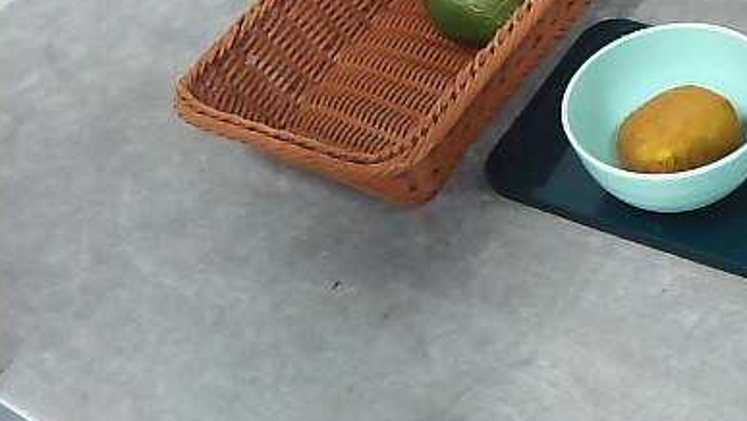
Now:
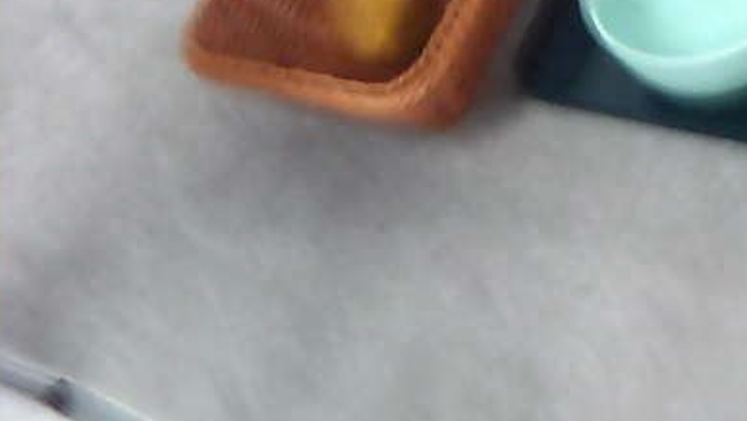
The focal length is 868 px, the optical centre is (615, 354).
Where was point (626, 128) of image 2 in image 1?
[579, 230]
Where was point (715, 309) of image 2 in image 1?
[639, 394]
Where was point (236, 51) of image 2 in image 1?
[226, 109]
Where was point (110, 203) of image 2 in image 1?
[64, 228]
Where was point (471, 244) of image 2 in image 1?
[420, 310]
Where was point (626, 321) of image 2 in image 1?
[556, 395]
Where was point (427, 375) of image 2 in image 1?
out of view
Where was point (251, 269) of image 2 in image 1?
[197, 306]
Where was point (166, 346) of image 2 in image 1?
[93, 367]
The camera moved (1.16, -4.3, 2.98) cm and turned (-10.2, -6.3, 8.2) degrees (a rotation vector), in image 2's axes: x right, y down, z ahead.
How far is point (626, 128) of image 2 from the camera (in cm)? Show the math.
In image 1: (579, 230)
Lens distortion: small
With the camera's turn undone = (579, 230) rotated by (10.2, 6.3, -8.2) degrees = (645, 67)
Disparity in y = 67 − 128 = -61 px
Pixels from centre = 67 − 354 = -287 px
Depth = (focal length × move down − pixels from centre × move ahead) ÷ disparity = (868 × (-4.3) − (-287) × 2.98) ÷ (-61) = (-3732.4 − (-855.26)) ÷ (-61) = -2877.14 ÷ (-61) = 47.2 cm
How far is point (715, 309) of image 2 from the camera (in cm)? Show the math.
In image 1: (639, 394)
Lens distortion: small
With the camera's turn undone = (639, 394) rotated by (10.2, 6.3, -8.2) degrees = (730, 228)
Disparity in y = 228 − 309 = -81 px
Pixels from centre = 228 − 354 = -126 px
Depth = (focal length × move down − pixels from centre × move ahead) ÷ disparity = (868 × (-4.3) − (-126) × 2.98) ÷ (-81) = (-3732.4 − (-375.48)) ÷ (-81) = -3356.92 ÷ (-81) = 41.4 cm
